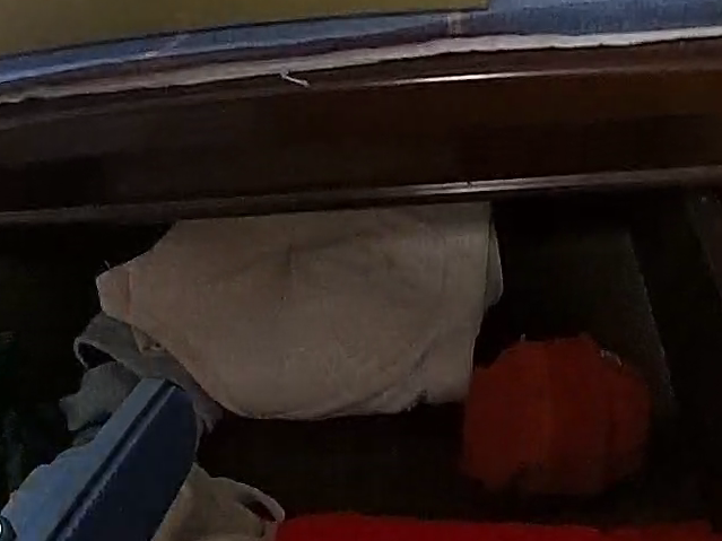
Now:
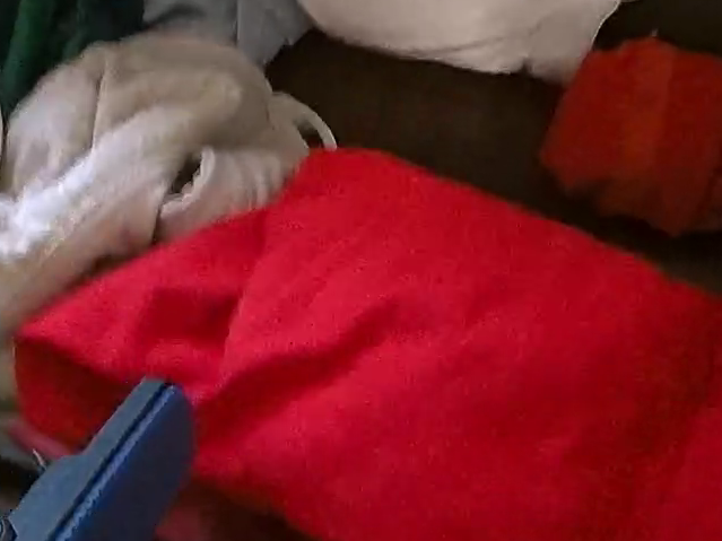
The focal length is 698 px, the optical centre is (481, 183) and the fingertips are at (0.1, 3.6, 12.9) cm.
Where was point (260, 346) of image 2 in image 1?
out of view
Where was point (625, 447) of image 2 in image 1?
out of view
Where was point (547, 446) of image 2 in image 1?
out of view
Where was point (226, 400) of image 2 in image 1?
out of view
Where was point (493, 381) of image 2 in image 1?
out of view
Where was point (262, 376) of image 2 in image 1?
out of view
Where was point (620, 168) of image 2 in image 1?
[532, 456]
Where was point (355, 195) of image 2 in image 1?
out of view
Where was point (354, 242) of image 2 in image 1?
out of view
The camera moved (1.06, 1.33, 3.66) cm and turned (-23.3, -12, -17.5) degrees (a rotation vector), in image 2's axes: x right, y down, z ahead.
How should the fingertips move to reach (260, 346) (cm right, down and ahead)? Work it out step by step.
In image 1: out of view, so can't triangulate
Depth by eye ≈ 13.7 cm
Right of the camera ≈ -4.6 cm
Down from the camera ≈ 3.4 cm
Offset = (right, down, depth) - fingertips = (-4.6, 3.4, 13.7) - (0.1, 3.6, 12.9) = (-4.7, -0.2, 0.8) cm
Between the fingers? maybe
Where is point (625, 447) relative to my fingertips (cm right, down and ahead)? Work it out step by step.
In image 1: out of view, so can't triangulate
Depth by eye ≈ 14.2 cm
Right of the camera ≈ 3.1 cm
Down from the camera ≈ 5.8 cm
Offset = (right, down, depth) - fingertips = (3.1, 5.8, 14.2) - (0.1, 3.6, 12.9) = (3.0, 2.2, 1.3) cm
Between the fingers? no
